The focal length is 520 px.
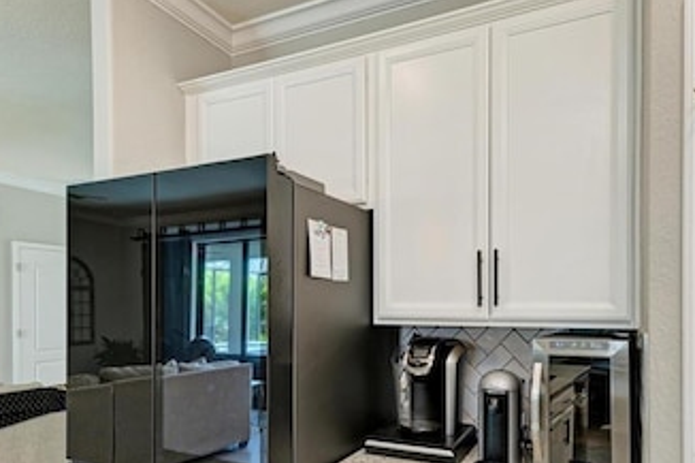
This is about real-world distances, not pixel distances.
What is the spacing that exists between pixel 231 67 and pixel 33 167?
4236 mm

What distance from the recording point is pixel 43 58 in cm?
343

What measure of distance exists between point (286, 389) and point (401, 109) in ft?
3.57

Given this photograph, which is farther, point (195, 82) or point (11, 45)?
point (11, 45)

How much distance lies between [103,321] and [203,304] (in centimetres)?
43

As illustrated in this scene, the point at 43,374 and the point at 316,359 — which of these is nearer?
the point at 316,359

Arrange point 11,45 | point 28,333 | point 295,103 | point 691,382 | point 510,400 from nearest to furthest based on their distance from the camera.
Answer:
point 691,382, point 510,400, point 295,103, point 11,45, point 28,333

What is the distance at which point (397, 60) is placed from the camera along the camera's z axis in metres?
2.02

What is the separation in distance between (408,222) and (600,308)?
0.73 metres

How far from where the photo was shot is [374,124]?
6.71ft

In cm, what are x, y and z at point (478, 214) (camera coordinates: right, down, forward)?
(46, -5, 180)

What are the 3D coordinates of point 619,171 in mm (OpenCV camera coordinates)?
(830, -171, 1565)

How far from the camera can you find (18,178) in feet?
21.6

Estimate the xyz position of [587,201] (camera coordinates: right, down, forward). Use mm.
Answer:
(755, -83, 1607)

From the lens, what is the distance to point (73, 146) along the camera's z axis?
523cm

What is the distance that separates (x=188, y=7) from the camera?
2.64m

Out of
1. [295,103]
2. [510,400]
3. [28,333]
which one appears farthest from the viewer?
[28,333]

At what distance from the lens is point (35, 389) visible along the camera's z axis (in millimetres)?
3574

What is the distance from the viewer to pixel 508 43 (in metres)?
1.81

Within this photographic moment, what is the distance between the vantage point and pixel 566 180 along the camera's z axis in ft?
5.43

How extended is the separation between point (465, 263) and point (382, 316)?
386mm

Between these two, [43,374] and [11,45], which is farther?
[43,374]

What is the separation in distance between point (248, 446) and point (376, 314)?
702 millimetres
